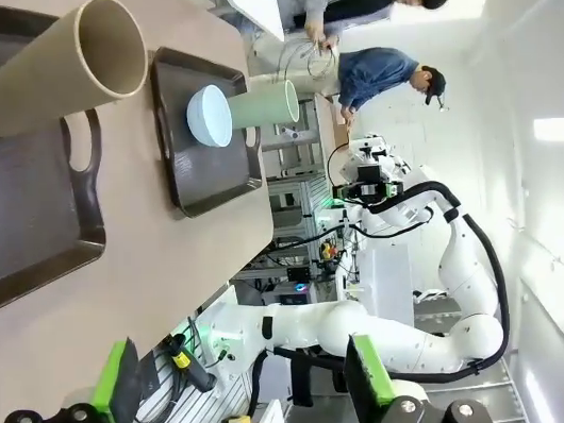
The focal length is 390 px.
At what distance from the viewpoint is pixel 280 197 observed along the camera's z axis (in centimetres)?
288.5

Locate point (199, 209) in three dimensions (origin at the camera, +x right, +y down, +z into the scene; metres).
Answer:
(-0.142, -0.004, 0.658)

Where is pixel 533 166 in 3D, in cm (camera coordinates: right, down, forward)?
(235.9, -45.9, 308.2)

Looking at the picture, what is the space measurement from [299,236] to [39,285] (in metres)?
2.292

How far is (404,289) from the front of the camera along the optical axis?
8.206ft

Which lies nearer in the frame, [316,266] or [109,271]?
[109,271]

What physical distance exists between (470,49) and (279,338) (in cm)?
430.8

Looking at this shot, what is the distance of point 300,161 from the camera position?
3448 millimetres

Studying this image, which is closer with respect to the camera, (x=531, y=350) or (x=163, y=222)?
(x=163, y=222)

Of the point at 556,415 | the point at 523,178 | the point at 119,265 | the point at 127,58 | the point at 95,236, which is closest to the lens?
the point at 127,58

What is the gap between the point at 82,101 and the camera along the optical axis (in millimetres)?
263

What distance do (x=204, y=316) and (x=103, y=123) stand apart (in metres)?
0.596

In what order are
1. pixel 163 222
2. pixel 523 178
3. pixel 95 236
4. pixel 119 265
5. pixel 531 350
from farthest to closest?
pixel 523 178 > pixel 531 350 > pixel 163 222 > pixel 119 265 > pixel 95 236

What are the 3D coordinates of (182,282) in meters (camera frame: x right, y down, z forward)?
(-0.165, 0.117, 0.620)

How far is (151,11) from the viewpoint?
1.990 feet

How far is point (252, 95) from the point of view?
0.782 metres

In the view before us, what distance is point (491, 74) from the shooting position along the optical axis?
376.4 cm

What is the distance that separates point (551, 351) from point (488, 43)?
3251 millimetres

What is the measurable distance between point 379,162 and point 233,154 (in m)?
0.337

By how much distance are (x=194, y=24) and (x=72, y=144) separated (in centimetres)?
47.7

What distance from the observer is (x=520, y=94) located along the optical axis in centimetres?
314.6

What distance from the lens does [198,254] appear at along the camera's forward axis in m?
0.682

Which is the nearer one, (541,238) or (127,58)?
(127,58)
